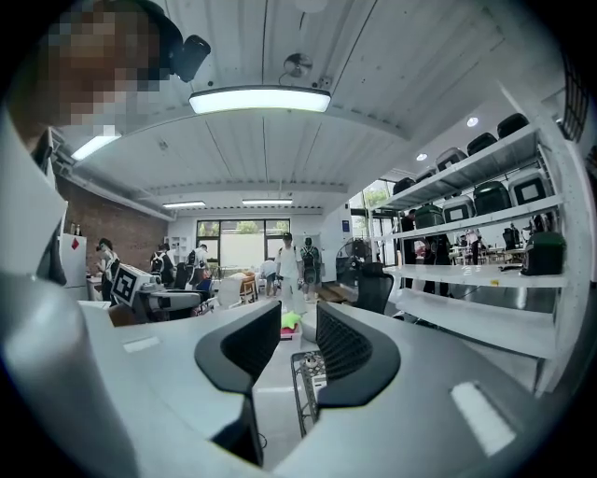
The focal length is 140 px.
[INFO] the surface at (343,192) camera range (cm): 325.8
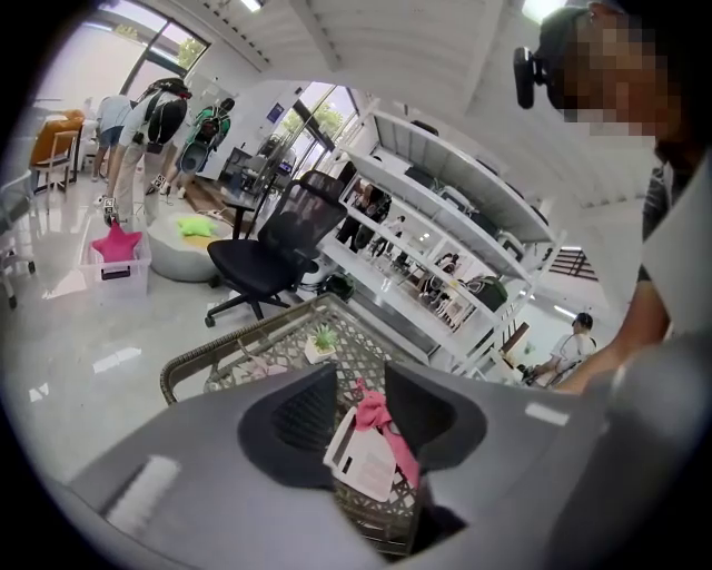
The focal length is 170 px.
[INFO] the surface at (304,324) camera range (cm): 46.8
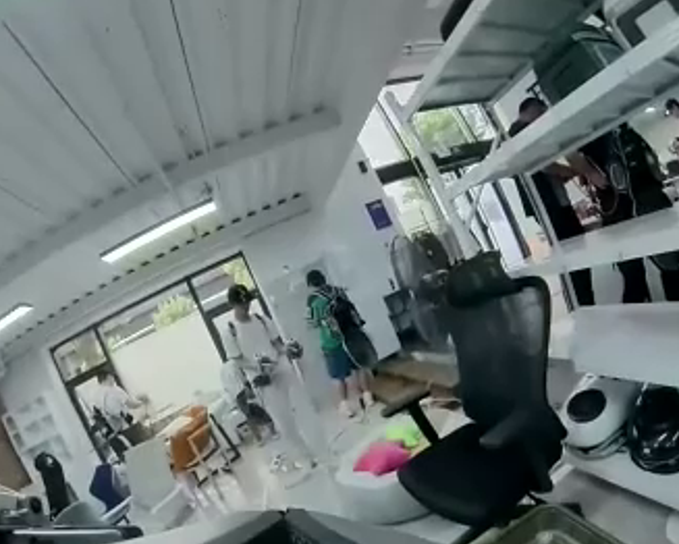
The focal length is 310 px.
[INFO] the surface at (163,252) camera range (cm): 394.8
